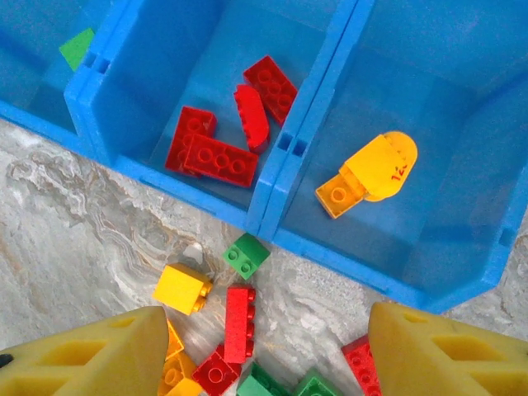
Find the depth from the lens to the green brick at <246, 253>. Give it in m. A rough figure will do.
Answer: The depth is 0.29 m.
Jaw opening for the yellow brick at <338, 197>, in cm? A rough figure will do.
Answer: Best guess: 3 cm.
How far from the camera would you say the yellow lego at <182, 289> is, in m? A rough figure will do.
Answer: 0.29 m.
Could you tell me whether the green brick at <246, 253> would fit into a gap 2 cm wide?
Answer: nope
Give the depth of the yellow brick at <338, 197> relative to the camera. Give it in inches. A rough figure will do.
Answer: About 12 in from the camera.
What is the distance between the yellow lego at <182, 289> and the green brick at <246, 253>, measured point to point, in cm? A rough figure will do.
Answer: They're about 6 cm apart.
